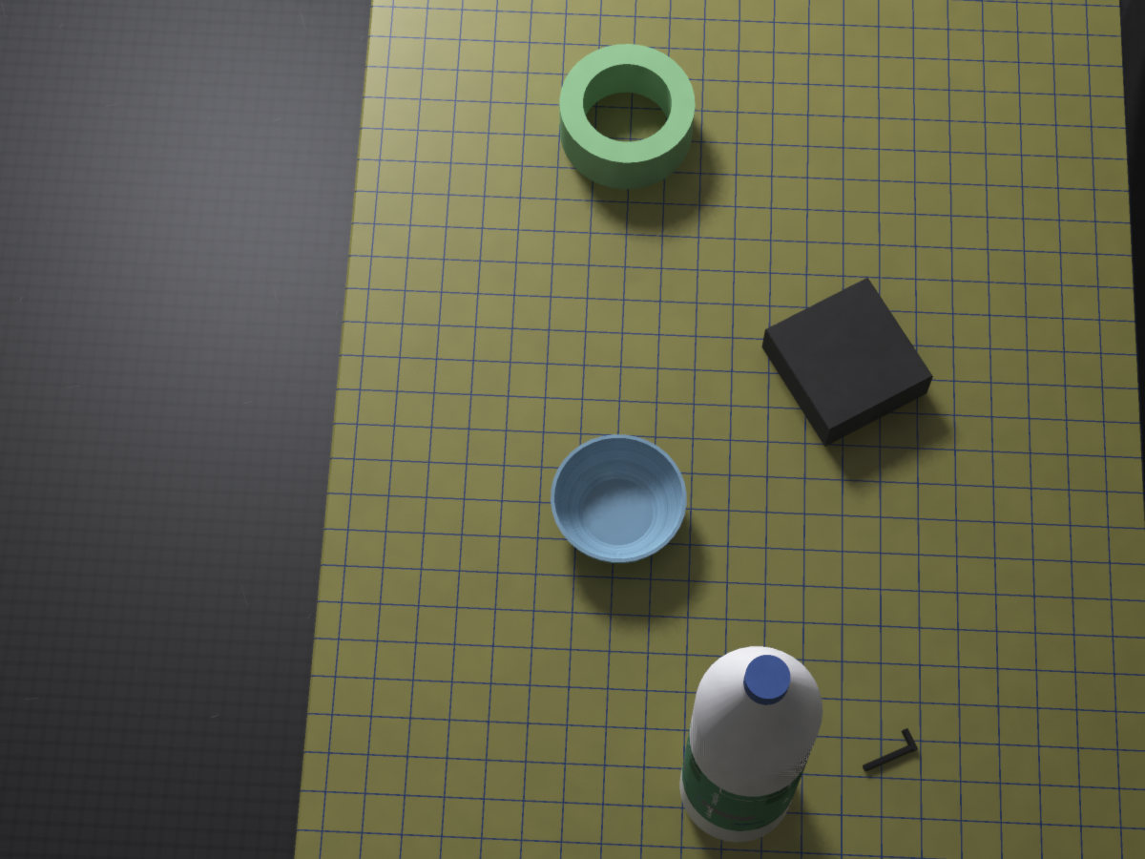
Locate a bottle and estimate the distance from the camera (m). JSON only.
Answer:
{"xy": [748, 743], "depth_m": 1.581}

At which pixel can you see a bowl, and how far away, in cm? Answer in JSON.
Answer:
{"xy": [618, 498], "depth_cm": 191.3}

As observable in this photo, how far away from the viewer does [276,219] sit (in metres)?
2.718

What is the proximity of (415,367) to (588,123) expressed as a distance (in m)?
0.256

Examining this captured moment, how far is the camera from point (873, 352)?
1.925 meters

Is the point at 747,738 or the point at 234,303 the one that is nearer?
the point at 747,738

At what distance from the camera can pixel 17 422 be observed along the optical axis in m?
2.623

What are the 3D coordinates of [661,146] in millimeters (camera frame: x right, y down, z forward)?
(76, -240, 1985)

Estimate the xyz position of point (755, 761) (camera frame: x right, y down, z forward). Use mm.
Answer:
(124, 225, 1591)

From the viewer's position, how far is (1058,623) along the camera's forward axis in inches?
73.96

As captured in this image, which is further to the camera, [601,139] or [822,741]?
[601,139]

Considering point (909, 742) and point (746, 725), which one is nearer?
point (746, 725)

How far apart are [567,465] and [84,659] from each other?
0.844 meters

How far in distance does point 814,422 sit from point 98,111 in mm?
1192

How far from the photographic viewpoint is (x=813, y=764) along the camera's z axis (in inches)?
72.25

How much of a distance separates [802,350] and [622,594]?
25.0cm

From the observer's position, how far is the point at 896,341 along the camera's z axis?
1.929m

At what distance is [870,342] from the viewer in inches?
75.94

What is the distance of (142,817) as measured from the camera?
245.7 cm
